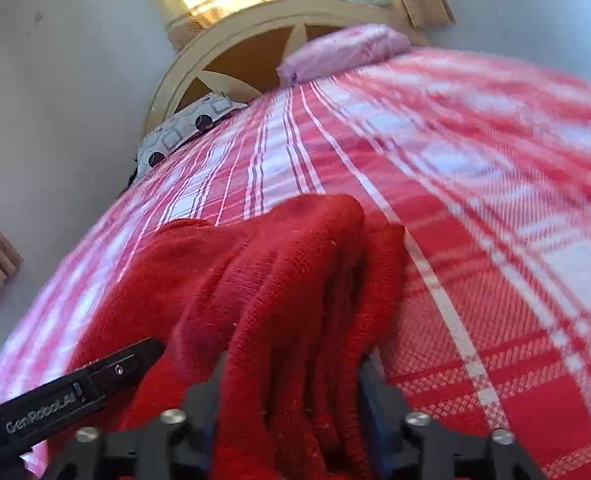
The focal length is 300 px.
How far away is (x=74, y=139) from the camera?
66.16 inches

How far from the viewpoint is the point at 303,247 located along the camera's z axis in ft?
0.389

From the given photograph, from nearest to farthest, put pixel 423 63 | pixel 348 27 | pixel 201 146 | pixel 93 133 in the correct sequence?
pixel 423 63
pixel 201 146
pixel 348 27
pixel 93 133

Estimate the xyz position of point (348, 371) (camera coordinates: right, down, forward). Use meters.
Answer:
(0.019, 0.046, 0.099)

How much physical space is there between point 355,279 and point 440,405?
0.221 feet

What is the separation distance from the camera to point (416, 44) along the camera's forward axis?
1.271 metres

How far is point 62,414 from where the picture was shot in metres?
0.075

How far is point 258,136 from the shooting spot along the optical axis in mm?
643

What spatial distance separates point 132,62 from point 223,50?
0.596 metres

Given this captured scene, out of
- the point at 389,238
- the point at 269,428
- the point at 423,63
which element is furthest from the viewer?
the point at 423,63

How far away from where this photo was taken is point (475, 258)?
0.444ft

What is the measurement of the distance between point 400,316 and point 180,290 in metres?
0.134

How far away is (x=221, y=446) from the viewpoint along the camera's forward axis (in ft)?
0.233

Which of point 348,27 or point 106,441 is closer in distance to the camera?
point 106,441

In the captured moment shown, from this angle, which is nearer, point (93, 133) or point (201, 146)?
point (201, 146)

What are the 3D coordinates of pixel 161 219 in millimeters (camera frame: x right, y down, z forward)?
(-217, -38, 456)

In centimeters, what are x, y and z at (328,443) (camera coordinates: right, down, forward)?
(1.1, 6.8, 8.4)

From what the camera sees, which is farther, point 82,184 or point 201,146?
point 82,184

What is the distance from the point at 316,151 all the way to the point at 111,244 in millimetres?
431

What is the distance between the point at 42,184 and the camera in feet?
4.570

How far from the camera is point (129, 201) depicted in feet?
2.836

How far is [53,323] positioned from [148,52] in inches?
66.73

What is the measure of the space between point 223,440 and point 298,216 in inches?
4.72
